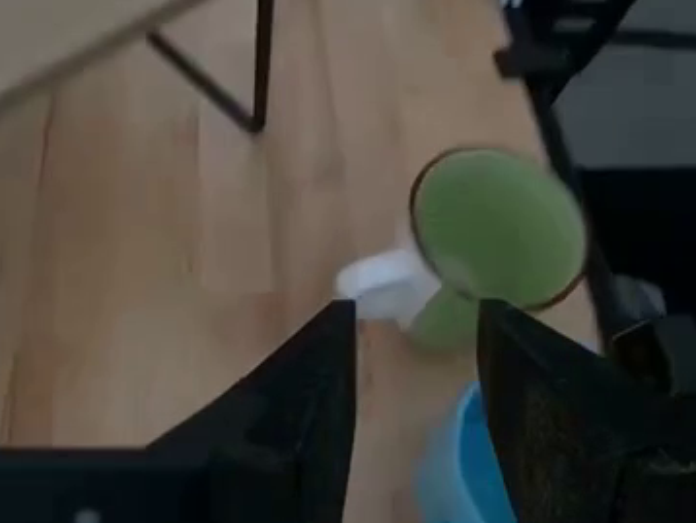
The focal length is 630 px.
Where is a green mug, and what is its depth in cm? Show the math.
Position in the image: (494, 230)
Opposite edges: (411, 338), (545, 169)
Span in the image = √((545 - 411)² + (338 - 169)²) = 216 px
True span ≈ 10.9 cm
Depth = focal length · true span / span in the image = 630 · 10.9 / 216 = 31.8 cm
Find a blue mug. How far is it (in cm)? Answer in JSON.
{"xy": [461, 490], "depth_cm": 24.7}
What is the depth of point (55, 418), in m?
0.310
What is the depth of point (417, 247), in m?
0.281
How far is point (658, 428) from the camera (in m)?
0.063
